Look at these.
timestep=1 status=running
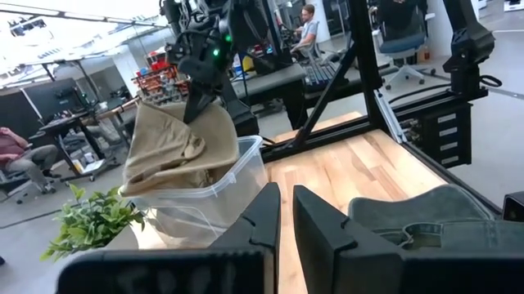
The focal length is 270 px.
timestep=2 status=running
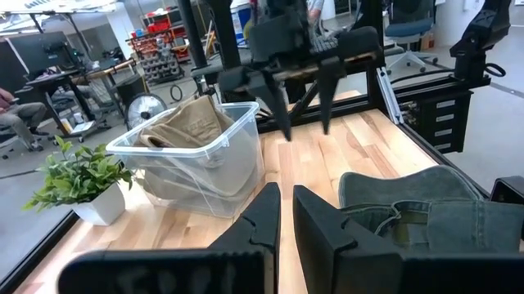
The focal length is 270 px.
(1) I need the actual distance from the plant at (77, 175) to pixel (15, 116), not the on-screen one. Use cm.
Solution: 432.3
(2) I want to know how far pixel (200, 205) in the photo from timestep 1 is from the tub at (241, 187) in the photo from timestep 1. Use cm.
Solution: 8.1
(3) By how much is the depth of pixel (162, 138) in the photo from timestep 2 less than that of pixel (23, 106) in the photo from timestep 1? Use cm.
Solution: 307.5
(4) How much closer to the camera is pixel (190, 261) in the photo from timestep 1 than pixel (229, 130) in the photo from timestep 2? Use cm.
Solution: 42.1
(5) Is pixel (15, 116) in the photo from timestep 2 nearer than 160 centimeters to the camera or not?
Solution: nope
